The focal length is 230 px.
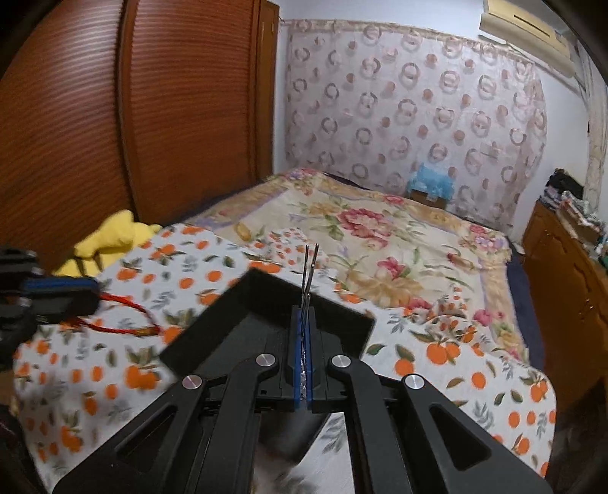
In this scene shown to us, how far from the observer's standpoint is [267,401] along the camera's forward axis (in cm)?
6.5

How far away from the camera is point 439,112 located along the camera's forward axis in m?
1.321

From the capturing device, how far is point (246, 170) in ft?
4.042

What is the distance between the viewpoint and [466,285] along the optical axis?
0.694m

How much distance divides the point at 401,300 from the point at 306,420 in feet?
1.796

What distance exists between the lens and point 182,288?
0.274 metres

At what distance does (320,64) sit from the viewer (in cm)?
150.7

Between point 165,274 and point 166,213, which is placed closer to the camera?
point 165,274

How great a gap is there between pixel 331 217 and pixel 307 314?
3.128 ft

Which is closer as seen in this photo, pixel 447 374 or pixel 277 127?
pixel 447 374

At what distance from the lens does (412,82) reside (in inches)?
50.64

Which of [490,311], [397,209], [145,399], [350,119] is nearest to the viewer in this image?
[145,399]

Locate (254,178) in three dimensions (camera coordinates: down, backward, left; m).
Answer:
(-0.464, -1.325, 0.286)

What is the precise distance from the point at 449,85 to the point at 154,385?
2.132 meters

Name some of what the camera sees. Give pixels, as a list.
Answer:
- slatted wardrobe [114,133]
- silver hair comb [310,274]

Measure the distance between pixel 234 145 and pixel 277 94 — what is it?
1175 millimetres

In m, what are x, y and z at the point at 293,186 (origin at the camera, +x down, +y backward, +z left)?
(-0.379, -1.228, 0.050)

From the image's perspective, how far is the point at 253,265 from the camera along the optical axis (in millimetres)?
311
